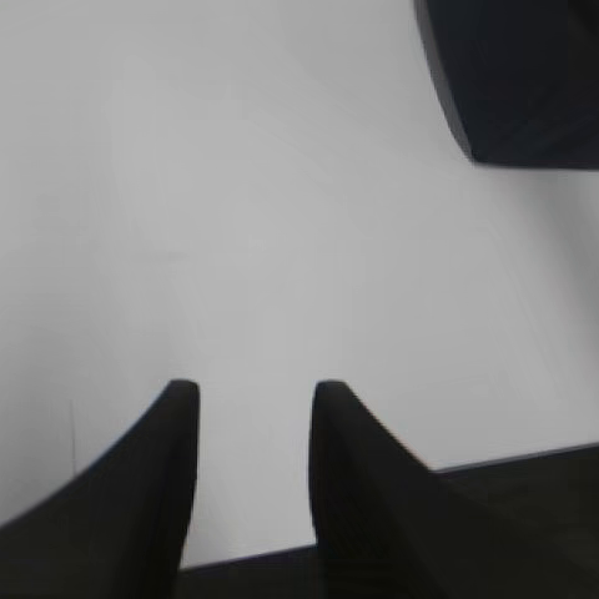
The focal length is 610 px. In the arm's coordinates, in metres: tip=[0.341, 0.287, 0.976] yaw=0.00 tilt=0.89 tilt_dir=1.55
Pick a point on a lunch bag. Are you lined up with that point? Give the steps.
Lunch bag: at (534, 89)
Spot straight below the gripper: (240, 560)
Gap right in the image: about 0.177 m
Gap up in the image: about 0.263 m
Image right, in the arm's axes = (cos(yaw), sin(yaw)) = (cos(0.00), sin(0.00)) = (1.000, 0.000)
Image up, in the arm's axes = (-sin(yaw), cos(yaw)) = (0.000, 1.000)
Move = gap right * image right + gap up * image up = 0.177 * (1.000, 0.000) + 0.263 * (0.000, 1.000) = (0.177, 0.263) m
Target = tip + move = (0.341, 0.287) + (0.177, 0.263) = (0.518, 0.550) m
Distance to move = sqrt(0.177^2 + 0.263^2) = 0.317 m
Lined up (within 0.02 m)? 0.317 >= 0.02, so no
